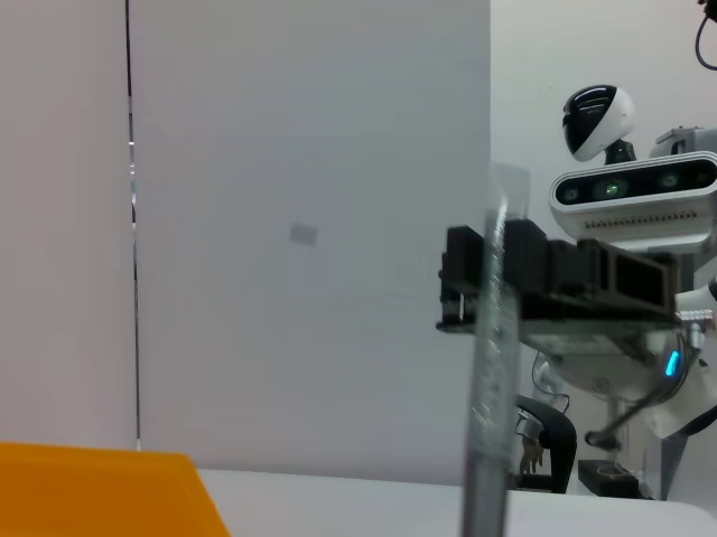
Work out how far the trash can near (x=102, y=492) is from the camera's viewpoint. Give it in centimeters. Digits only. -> 42.8
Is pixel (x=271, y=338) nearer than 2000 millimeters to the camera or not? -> Yes.
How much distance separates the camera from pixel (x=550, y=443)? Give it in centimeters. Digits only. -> 118.6
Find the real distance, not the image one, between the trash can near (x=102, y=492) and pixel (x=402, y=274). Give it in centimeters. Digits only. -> 39.5
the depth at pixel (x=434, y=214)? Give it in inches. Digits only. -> 28.6
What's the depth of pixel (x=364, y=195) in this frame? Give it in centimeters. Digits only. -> 73.7
